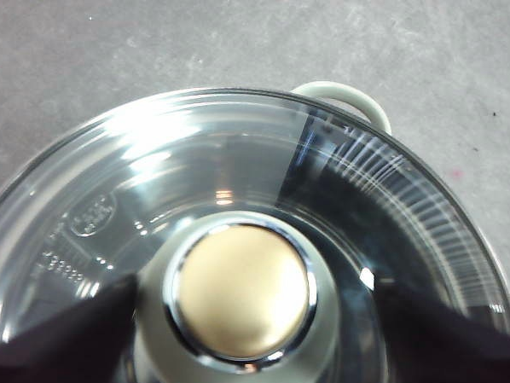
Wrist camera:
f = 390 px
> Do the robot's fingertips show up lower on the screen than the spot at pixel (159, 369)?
No.
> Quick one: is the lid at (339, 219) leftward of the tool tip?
no
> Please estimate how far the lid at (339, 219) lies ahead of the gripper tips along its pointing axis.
8.5 cm in the pointing direction.
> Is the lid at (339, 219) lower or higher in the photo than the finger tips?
In the photo, the lid at (339, 219) appears higher than the finger tips.
